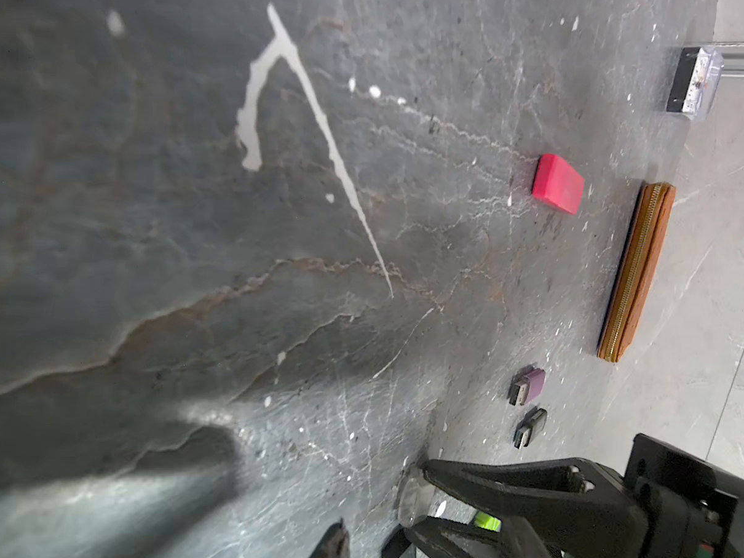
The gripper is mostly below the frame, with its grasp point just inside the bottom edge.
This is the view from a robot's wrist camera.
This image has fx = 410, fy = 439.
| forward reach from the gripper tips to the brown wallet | 35.9 cm |
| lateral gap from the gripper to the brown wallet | 23.0 cm right |
